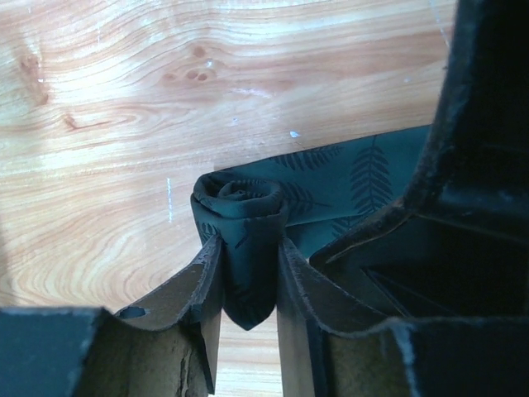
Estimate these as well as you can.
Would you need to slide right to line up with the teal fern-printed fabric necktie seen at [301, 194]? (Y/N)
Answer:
Y
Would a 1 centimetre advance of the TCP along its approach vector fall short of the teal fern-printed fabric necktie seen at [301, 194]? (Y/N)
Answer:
Y
